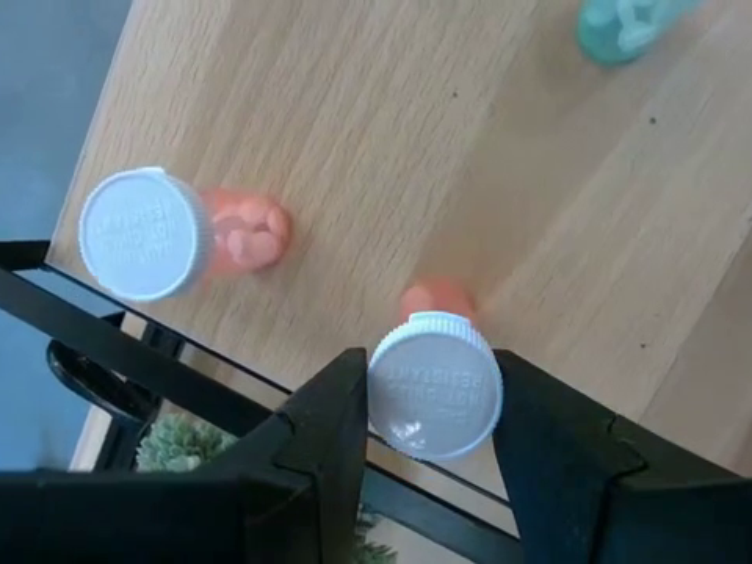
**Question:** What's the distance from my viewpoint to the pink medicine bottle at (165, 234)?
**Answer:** Relative to the camera, the pink medicine bottle at (165, 234) sits at a depth of 9.7 cm.

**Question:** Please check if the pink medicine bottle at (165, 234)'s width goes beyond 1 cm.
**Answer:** yes

